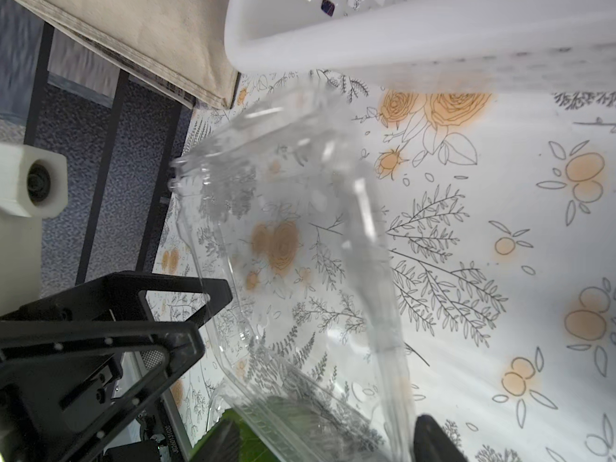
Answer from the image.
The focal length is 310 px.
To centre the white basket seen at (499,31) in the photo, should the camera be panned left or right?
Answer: Right.
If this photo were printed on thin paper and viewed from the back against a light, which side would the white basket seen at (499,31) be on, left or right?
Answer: Left.
